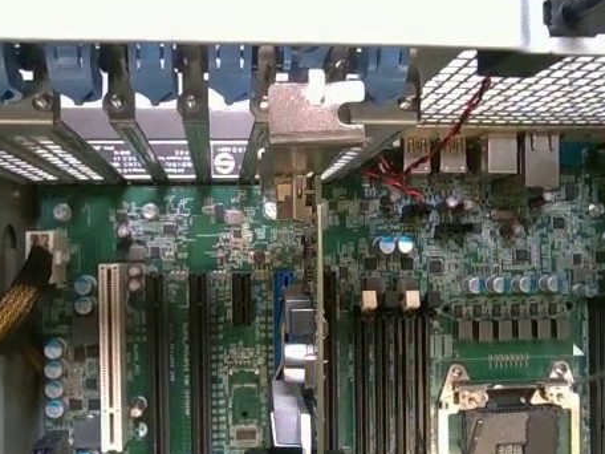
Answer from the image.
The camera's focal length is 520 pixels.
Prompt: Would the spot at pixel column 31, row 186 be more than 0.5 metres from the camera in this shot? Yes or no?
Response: no

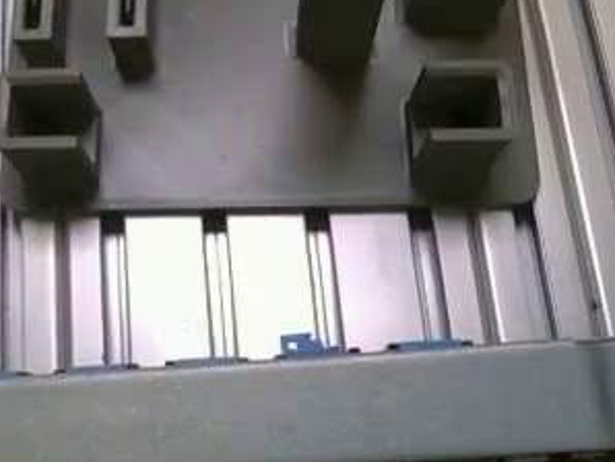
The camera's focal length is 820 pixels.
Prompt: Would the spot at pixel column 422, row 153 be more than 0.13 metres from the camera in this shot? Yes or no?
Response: yes

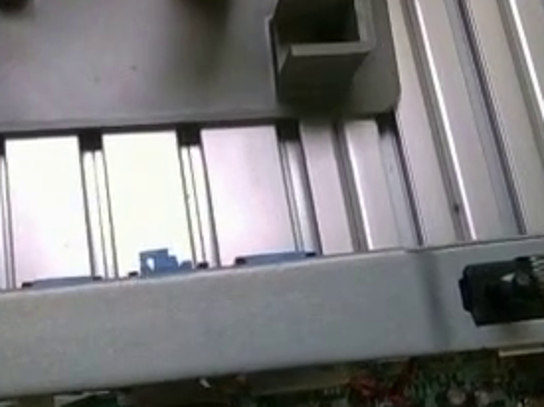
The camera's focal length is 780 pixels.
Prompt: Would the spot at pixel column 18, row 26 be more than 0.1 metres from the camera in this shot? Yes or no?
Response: yes

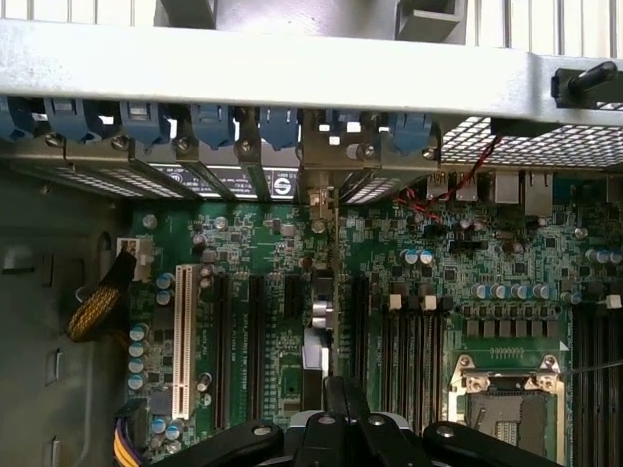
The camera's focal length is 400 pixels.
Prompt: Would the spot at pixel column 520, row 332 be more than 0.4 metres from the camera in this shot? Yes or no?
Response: no

